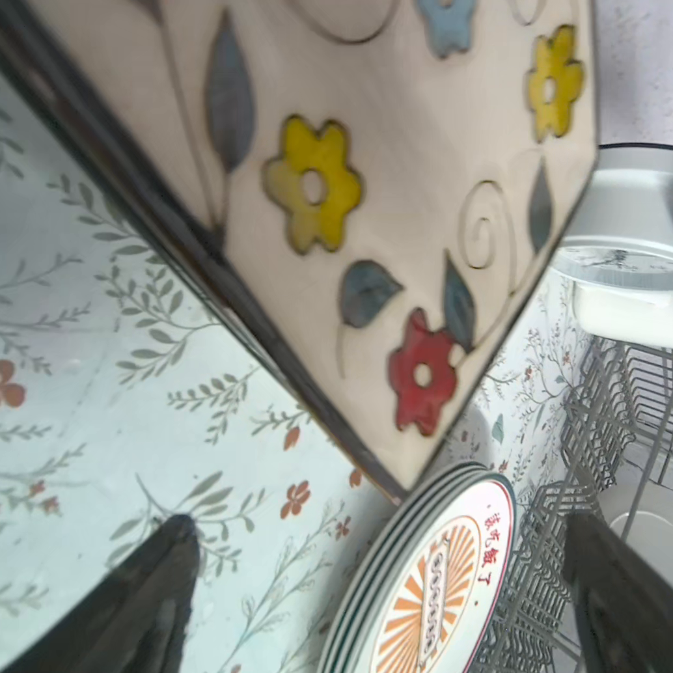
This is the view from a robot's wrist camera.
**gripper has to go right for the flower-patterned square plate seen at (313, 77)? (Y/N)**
N

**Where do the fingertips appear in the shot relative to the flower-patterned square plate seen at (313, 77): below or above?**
The fingertips appear below the flower-patterned square plate seen at (313, 77) in the shot.

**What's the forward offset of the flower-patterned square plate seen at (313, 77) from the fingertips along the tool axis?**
That'd be 5.1 cm.

